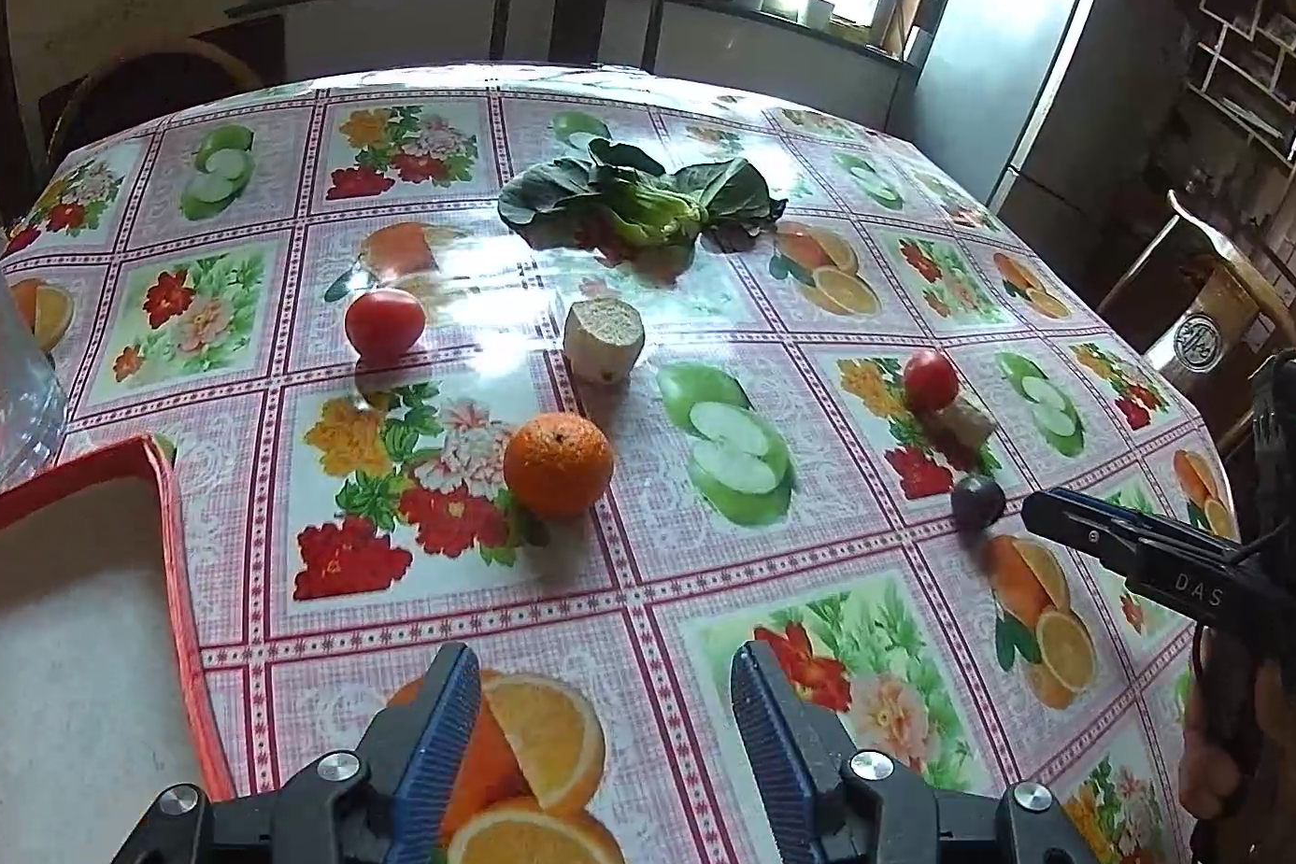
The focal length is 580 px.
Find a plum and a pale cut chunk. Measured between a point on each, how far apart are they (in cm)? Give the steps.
Plum: pixel (979, 502), depth ≈ 21.9 cm
Pale cut chunk: pixel (603, 339), depth ≈ 21.6 cm
Difference in the image plane ≈ 18.0 cm
Depth difference = 21.9 − 21.6 = 0.3 cm
Straight-line distance = √(difference in the image plane² + depth difference²) = √(18.0² + 0.3²) = 18.0 cm
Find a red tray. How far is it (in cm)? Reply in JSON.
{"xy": [171, 545], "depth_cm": 13.7}
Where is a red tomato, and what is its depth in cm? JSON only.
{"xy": [386, 322], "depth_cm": 21.6}
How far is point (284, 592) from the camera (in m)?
0.168
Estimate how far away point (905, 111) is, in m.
1.290
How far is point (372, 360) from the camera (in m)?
0.227
